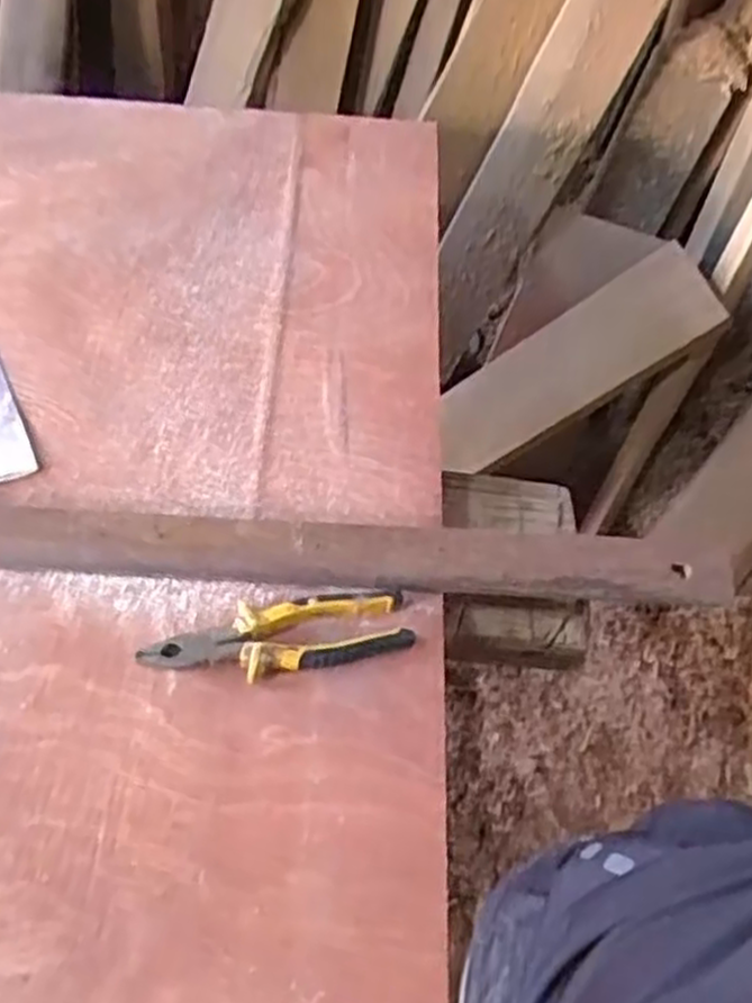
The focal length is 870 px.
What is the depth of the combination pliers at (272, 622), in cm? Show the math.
Edges: (135, 657), (405, 602)
True size across the line of sight ≈ 21.1 cm
Size in the image = √((405 - 135)² + (657 - 602)²) = 276 px
Depth = focal length · true size / size in the image = 870 · 21.1 / 276 = 66.5 cm
